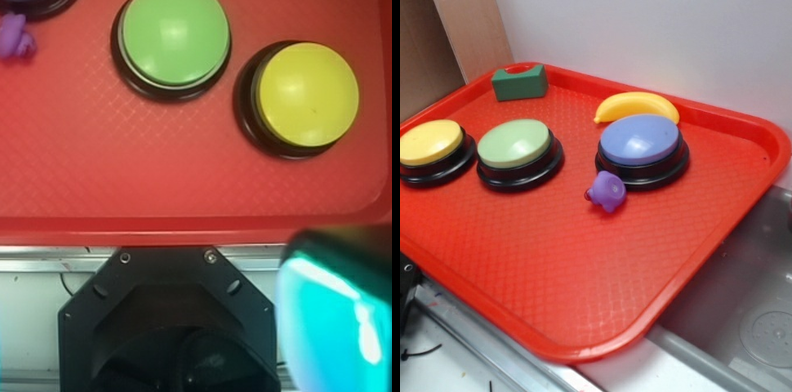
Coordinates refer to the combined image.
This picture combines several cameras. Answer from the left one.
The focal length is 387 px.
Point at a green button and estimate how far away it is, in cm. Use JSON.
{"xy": [174, 33], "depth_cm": 25.4}
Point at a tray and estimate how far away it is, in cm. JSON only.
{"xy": [76, 168], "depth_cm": 28.1}
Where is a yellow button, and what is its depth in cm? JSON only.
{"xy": [309, 92], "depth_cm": 25.3}
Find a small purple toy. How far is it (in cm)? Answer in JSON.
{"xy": [14, 37], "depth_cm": 26.0}
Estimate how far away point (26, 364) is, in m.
0.272
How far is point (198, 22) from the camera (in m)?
0.256
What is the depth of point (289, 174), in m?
0.286
